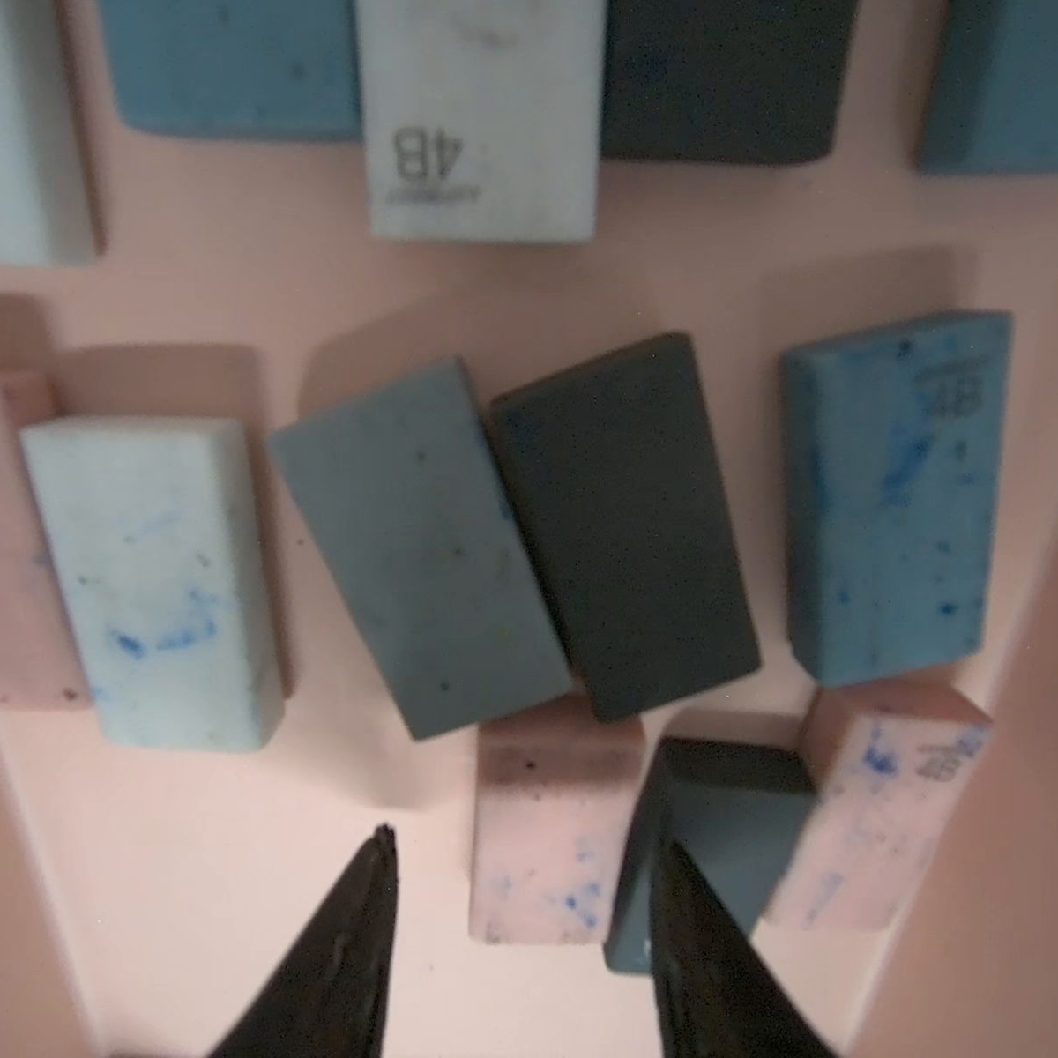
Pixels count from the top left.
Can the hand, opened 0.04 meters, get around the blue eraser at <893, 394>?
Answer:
Yes.
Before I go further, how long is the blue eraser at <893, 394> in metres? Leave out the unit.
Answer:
0.046
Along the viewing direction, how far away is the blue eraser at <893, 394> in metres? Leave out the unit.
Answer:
0.072
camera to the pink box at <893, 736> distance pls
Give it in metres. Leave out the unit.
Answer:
0.092
